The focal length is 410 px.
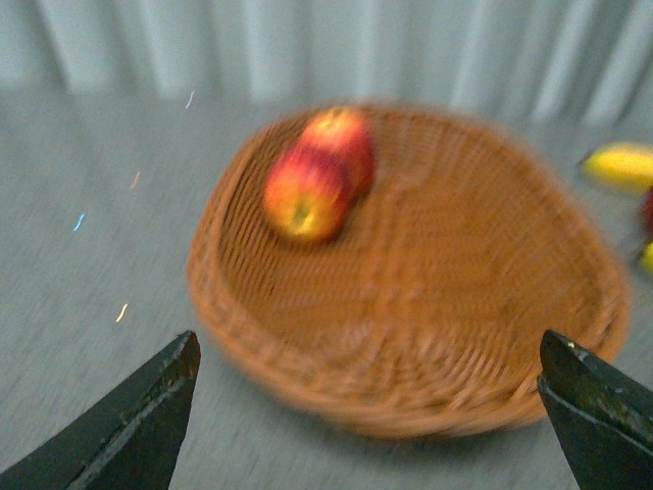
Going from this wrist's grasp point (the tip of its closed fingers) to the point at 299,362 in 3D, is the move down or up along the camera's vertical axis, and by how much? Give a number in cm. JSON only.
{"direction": "down", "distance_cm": 2.3}

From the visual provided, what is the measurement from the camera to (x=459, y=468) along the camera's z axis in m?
0.20

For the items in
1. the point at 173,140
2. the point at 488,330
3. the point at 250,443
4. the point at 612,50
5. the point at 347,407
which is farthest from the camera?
the point at 612,50

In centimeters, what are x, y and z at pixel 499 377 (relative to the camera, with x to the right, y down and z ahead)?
(9.3, 6.7, 21.7)

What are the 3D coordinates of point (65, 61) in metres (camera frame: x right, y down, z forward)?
(-0.401, -0.292, 0.621)

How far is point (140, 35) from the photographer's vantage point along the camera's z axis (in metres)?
0.60

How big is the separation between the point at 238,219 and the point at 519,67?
51.8 centimetres

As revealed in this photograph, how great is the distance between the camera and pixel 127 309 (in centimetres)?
28.0

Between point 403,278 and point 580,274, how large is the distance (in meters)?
0.11

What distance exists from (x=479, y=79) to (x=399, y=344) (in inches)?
19.09

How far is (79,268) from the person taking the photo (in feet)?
1.03

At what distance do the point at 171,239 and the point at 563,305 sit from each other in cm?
29.0

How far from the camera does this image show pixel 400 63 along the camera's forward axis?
59.0 centimetres

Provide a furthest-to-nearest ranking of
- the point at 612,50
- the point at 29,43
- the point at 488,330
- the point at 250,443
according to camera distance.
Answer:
the point at 29,43 → the point at 612,50 → the point at 488,330 → the point at 250,443

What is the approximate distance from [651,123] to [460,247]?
0.44m

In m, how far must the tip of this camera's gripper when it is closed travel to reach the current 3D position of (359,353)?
0.14

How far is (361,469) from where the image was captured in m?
0.20

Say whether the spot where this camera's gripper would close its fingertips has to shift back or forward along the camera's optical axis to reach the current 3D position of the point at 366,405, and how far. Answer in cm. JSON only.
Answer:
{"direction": "forward", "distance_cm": 4.3}

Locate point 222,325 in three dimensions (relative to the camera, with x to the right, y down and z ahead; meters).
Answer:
(-0.046, 0.033, 0.182)

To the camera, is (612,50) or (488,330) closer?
(488,330)

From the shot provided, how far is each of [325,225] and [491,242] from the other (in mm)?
128

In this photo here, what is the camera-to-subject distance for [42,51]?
2.020 ft

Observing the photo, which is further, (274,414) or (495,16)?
(495,16)

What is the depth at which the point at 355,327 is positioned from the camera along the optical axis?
0.25 meters

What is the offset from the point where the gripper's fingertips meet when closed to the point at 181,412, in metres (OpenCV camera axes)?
(-0.041, 0.014, -0.013)

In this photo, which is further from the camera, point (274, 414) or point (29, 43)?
point (29, 43)

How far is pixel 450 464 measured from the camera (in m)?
0.20
